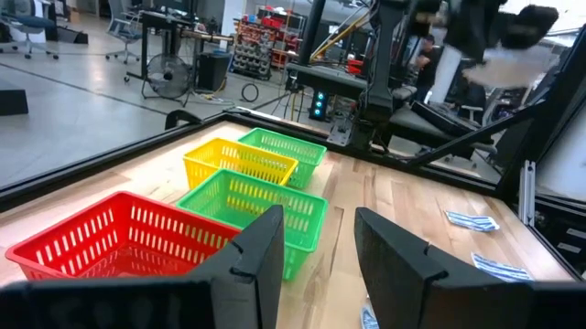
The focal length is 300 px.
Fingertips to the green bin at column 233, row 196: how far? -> 330 mm
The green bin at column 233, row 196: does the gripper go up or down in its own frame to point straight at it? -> down
